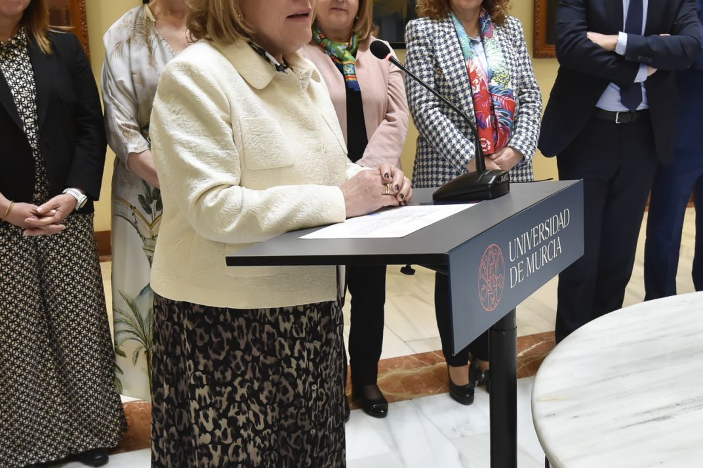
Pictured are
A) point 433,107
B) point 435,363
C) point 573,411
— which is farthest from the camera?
point 435,363

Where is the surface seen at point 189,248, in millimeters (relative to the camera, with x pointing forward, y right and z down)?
(1557, -289, 27)

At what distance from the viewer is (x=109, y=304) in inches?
165

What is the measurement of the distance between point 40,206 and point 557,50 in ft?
5.97

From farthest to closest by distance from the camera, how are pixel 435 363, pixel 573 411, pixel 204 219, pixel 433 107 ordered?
pixel 435 363
pixel 433 107
pixel 204 219
pixel 573 411

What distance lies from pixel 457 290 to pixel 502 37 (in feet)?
6.94

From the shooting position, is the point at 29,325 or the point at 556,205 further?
the point at 29,325

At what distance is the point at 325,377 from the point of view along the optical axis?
1.72 metres

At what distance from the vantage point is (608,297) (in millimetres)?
3343

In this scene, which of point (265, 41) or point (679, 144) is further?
point (679, 144)

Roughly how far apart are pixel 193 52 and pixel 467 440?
1721 mm

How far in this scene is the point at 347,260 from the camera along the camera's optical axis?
3.42 feet

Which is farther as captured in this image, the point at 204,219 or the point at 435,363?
the point at 435,363

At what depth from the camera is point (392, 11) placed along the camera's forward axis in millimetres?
5164

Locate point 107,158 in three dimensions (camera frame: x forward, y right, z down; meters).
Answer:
(5.22, -1.45, -0.45)

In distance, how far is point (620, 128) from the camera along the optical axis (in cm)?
307

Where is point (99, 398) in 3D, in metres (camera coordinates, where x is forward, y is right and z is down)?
(2.66, -0.77, 0.51)

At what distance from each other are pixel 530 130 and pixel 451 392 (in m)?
0.99

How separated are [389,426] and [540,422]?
1895mm

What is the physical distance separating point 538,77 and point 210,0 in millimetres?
4490

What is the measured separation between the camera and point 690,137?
3211mm

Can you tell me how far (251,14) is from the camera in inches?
58.5

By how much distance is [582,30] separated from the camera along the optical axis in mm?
2981
